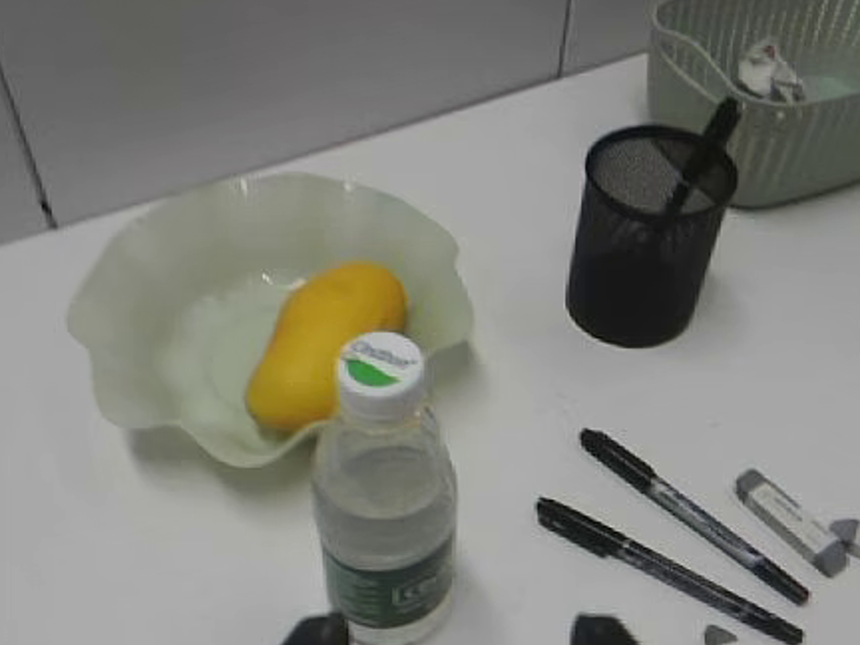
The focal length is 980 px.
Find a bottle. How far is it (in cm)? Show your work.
Location: (385, 490)
Opposite edges: (313, 490), (454, 490)
Size in pixels = 454 − 313 = 141 px
Real size ≈ 5.4 cm
Depth = focal length × real size / size in pixels = 980 × 5.4 / 141 = 37.5 cm
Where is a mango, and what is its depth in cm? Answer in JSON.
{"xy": [353, 299], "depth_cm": 52.0}
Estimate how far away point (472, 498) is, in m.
0.50
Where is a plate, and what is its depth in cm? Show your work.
Location: (172, 315)
Opposite edges: (97, 406), (415, 209)
Size in pixels = √((415 − 97)² + (406 − 209)²) = 374 px
Real size ≈ 21.5 cm
Depth = focal length × real size / size in pixels = 980 × 21.5 / 374 = 56.3 cm
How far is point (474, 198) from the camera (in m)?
0.67
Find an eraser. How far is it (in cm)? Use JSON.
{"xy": [761, 494], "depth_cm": 49.7}
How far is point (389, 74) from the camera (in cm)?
68.9
